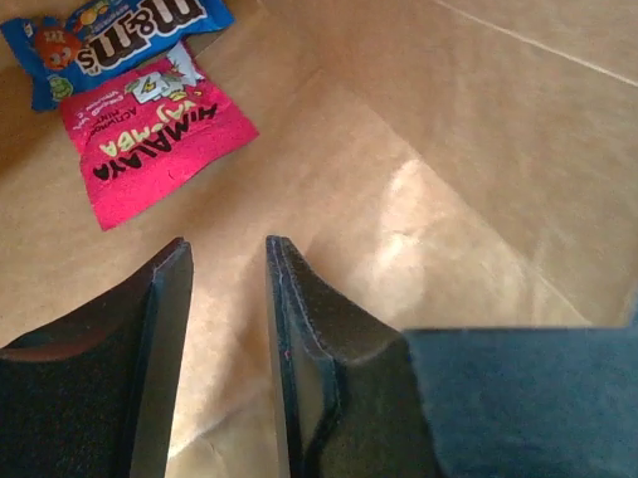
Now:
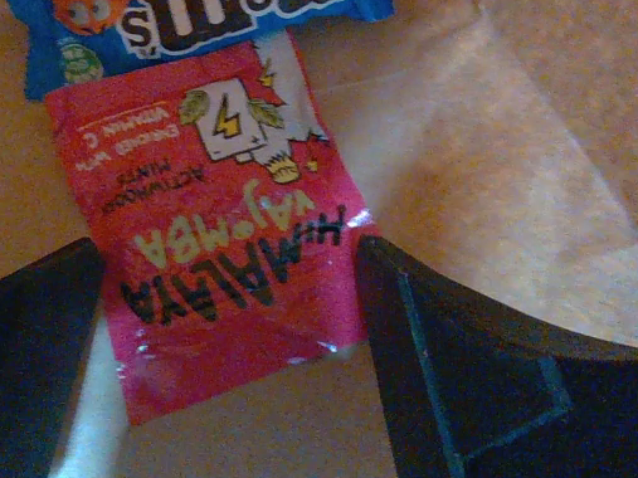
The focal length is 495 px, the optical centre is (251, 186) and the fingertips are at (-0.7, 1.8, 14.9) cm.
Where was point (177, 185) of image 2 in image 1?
[122, 119]
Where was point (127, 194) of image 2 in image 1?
[96, 129]
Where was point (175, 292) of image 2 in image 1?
[120, 163]
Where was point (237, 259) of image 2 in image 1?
[153, 139]
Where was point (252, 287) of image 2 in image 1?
[160, 147]
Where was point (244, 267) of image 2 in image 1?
[156, 140]
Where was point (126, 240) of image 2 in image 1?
[95, 149]
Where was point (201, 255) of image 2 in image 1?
[135, 144]
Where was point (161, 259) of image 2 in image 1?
[114, 152]
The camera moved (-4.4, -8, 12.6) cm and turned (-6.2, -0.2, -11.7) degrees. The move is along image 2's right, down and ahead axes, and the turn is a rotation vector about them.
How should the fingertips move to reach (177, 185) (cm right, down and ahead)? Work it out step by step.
In image 1: (122, 119)
Lens distortion: small
With the camera's turn undone = (122, 119) rotated by (6.2, 0.2, 11.7) degrees = (143, 38)
Shift in y = 38 − 185 = -147 px
Pixels from centre = 38 − 186 = -148 px
Depth = (focal length × move down − pixels from centre × move ahead) ÷ shift = (495 × (-8) − (-148) × 12.6) ÷ (-147) = (-3960 − (-1864.8)) ÷ (-147) = -2095.2 ÷ (-147) = 14.3 cm
Right of the camera = (x − centre x) × depth ÷ focal length = (177 − 251) × 14.3 ÷ 495 = -2.1 cm
Down from the camera = (y − centre y) × depth ÷ focal length = (185 − 186) × 14.3 ÷ 495 = 0.0 cm
From the fingertips = (right, down, depth) − fingertips = (-2.1, 0.0, 14.3) − (-0.7, 1.8, 14.9) = (-1.4, -1.8, -0.6) cm
Between the fingers? maybe
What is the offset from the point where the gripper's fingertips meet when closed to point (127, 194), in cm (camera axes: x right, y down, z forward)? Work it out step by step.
In image 1: (96, 129)
Lens distortion: small
With the camera's turn undone = (96, 129) rotated by (6.2, 0.2, 11.7) degrees = (115, 43)
Shift in y = 43 − 194 = -151 px
Pixels from centre = 43 − 186 = -143 px
Depth = (focal length × move down − pixels from centre × move ahead) ÷ shift = (495 × (-8) − (-143) × 12.6) ÷ (-151) = (-3960 − (-1801.8)) ÷ (-151) = -2158.2 ÷ (-151) = 14.3 cm
Right of the camera = (x − centre x) × depth ÷ focal length = (127 − 251) × 14.3 ÷ 495 = -3.6 cm
Down from the camera = (y − centre y) × depth ÷ focal length = (194 − 186) × 14.3 ÷ 495 = 0.2 cm
From the fingertips = (right, down, depth) − fingertips = (-3.6, 0.2, 14.3) − (-0.7, 1.8, 14.9) = (-2.9, -1.6, -0.6) cm
Between the fingers? maybe
